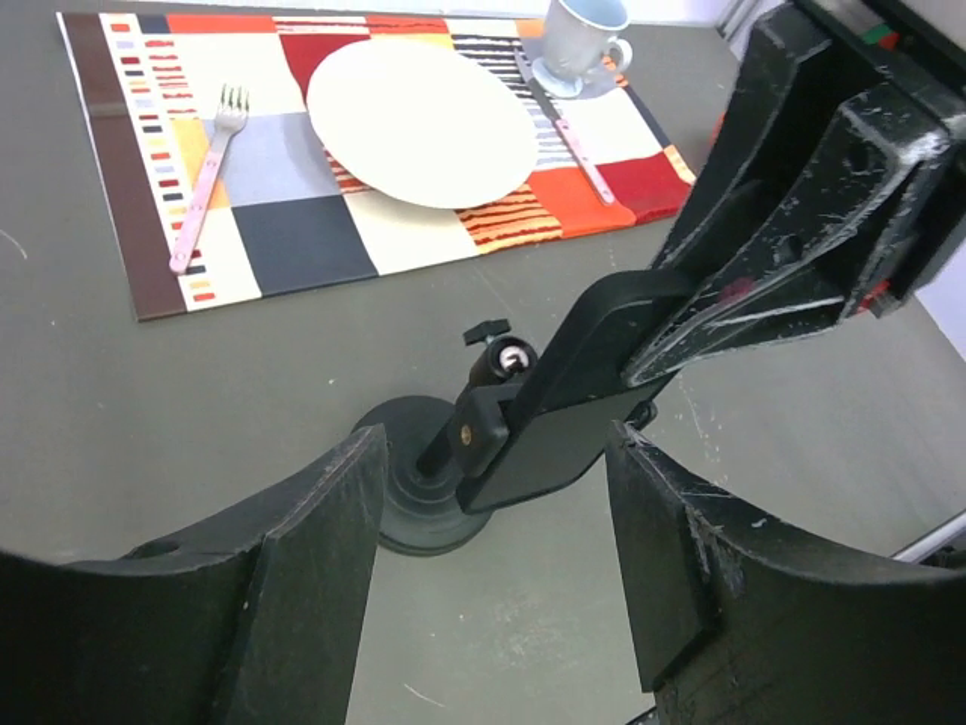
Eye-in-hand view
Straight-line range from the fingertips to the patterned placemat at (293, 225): 385 mm.
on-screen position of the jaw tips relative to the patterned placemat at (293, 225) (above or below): Below.
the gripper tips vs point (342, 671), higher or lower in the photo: Higher.
